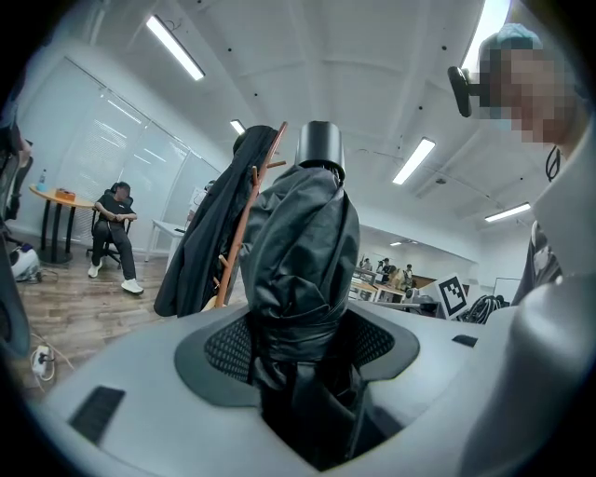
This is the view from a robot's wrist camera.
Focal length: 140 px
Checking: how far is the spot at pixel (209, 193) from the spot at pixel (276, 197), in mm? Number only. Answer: 575
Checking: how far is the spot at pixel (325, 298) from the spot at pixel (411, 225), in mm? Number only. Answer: 4697
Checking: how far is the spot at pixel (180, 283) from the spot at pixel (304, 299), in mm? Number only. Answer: 621
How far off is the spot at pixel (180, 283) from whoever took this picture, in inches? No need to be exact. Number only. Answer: 18
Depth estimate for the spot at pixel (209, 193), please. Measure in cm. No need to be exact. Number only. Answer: 52
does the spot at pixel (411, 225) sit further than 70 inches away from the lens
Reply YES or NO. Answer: YES
